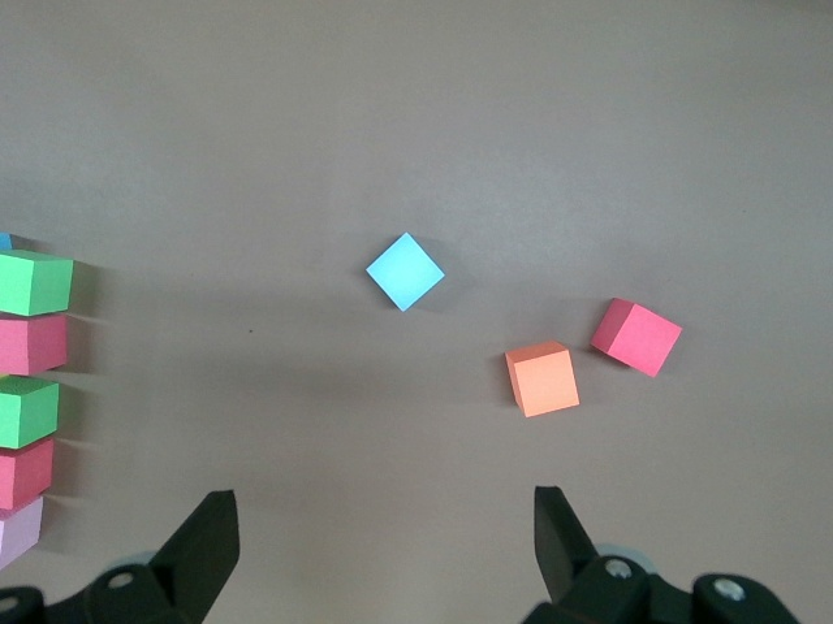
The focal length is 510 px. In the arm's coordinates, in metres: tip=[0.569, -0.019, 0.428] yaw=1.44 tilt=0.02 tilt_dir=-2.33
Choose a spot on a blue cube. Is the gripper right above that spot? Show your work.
Blue cube: at (404, 272)
Going straight down, the gripper lands at: (413, 327)
Offset right in the image ≈ -0.008 m
Offset up in the image ≈ 0.067 m
Image right, in the arm's axes = (cos(yaw), sin(yaw)) = (cos(1.44), sin(1.44)) = (0.130, 0.991)
Image up, in the arm's axes = (-sin(yaw), cos(yaw)) = (-0.991, 0.130)
Move = offset right × image right + offset up × image up = -0.008 × (0.130, 0.991) + 0.067 × (-0.991, 0.130) = (-0.067, 0.001) m
New position = tip + move = (0.569, -0.019) + (-0.067, 0.001) = (0.502, -0.018) m
Length of the move = √((-0.067)² + 0.001²) = 0.067 m
Lined up (within 0.02 m)? 0.067 ≥ 0.02, so no
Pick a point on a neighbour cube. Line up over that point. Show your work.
Neighbour cube: at (542, 376)
Going straight down, the gripper lands at: (413, 327)
Offset right in the image ≈ 0.138 m
Offset up in the image ≈ -0.047 m
Image right, in the arm's axes = (cos(yaw), sin(yaw)) = (cos(1.44), sin(1.44)) = (0.130, 0.991)
Image up, in the arm's axes = (-sin(yaw), cos(yaw)) = (-0.991, 0.130)
Move = offset right × image right + offset up × image up = 0.138 × (0.130, 0.991) + (-0.047) × (-0.991, 0.130) = (0.065, 0.131) m
New position = tip + move = (0.569, -0.019) + (0.065, 0.131) = (0.634, 0.112) m
Length of the move = √(0.065² + 0.131²) = 0.146 m
Lined up before moving (within 0.02 m)? 0.146 ≥ 0.02, so no
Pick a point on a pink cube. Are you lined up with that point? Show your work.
Pink cube: at (631, 334)
Going straight down, the gripper lands at: (413, 327)
Offset right in the image ≈ 0.236 m
Offset up in the image ≈ -0.004 m
Image right, in the arm's axes = (cos(yaw), sin(yaw)) = (cos(1.44), sin(1.44)) = (0.130, 0.991)
Image up, in the arm's axes = (-sin(yaw), cos(yaw)) = (-0.991, 0.130)
Move = offset right × image right + offset up × image up = 0.236 × (0.130, 0.991) + (-0.004) × (-0.991, 0.130) = (0.035, 0.233) m
New position = tip + move = (0.569, -0.019) + (0.035, 0.233) = (0.604, 0.214) m
Length of the move = √(0.035² + 0.233²) = 0.236 m
Lined up (within 0.02 m)? 0.236 ≥ 0.02, so no
